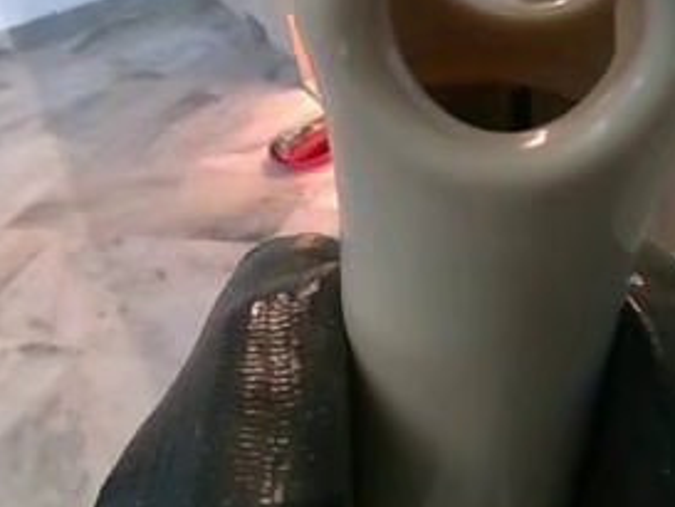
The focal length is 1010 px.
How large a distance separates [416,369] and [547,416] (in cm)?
1.0

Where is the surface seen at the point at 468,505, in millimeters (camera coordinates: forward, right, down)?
(77, 10, 19)

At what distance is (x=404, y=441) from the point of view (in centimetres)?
7.4

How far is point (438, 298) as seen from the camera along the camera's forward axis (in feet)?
0.215

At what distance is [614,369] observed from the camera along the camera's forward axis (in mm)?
78

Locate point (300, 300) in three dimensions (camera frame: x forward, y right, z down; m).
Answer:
(0.075, -0.003, 0.003)

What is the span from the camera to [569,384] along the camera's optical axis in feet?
0.235

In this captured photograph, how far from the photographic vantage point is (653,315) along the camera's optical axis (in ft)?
0.255

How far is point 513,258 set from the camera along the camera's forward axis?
62 mm

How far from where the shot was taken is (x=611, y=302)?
0.225 feet

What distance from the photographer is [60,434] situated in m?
1.322

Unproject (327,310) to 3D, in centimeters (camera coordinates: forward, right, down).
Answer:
(7.5, -0.1, 0.4)

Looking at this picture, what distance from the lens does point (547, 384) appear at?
70 mm
